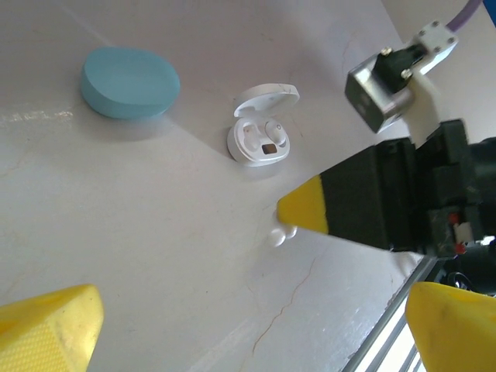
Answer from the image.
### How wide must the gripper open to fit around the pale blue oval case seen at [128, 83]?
2.3 inches

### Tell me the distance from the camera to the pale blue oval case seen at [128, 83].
7.2 inches

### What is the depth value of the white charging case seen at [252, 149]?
9.3 inches

